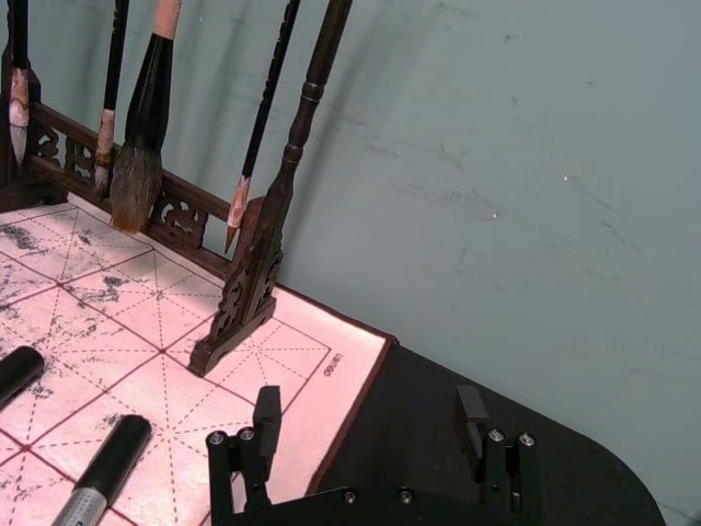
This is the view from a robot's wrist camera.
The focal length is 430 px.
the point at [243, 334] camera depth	0.343 meters
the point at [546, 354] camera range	0.400 meters
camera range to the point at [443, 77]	0.354 meters
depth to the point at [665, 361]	0.374 meters
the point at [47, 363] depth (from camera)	0.270 meters
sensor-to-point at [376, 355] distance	0.393 meters
